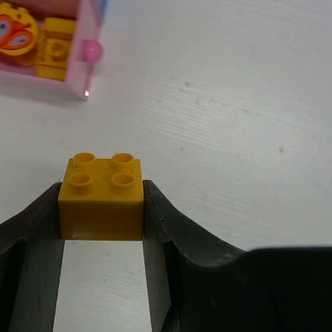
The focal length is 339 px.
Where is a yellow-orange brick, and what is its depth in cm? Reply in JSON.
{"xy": [102, 190], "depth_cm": 12.7}
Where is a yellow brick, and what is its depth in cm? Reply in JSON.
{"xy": [56, 49], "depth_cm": 29.6}
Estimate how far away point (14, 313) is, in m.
0.071
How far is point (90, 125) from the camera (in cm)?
31.3
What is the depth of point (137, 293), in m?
0.306
